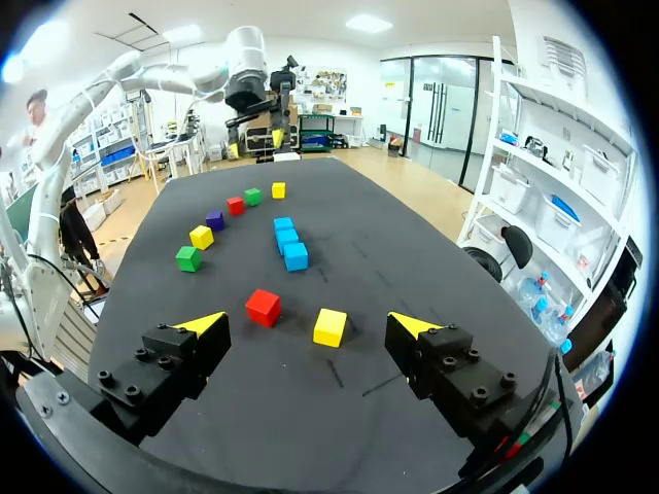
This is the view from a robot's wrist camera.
Need the closer of the yellow cube @ (x=330, y=327) and the point at (x=422, y=243) to the camera. Reply in plain English.
Looking at the yellow cube @ (x=330, y=327) and the point at (x=422, y=243), what sits nearer the lens is the yellow cube @ (x=330, y=327).
what is distance of the point at (x=426, y=92) to the camera
Roughly is fine. Reply in plain English.
Along the camera's viewing axis, the point at (x=426, y=92) is 298 centimetres out.
What's farther from the viewpoint: the point at (x=307, y=376) or the point at (x=442, y=165)? Reply in plain English.
From the camera's viewpoint, the farther of the point at (x=307, y=376) and the point at (x=442, y=165) is the point at (x=442, y=165).
What is the distance between the camera and the point at (x=441, y=121)? Roughly is fine. Reply in plain English.
From where the picture was taken, the point at (x=441, y=121) is about 297 centimetres away.
What's the distance to the point at (x=291, y=412) from the camera position? Roughly is fine. Reply in plain English.
Seen from the camera, the point at (x=291, y=412) lies at a depth of 16 centimetres.
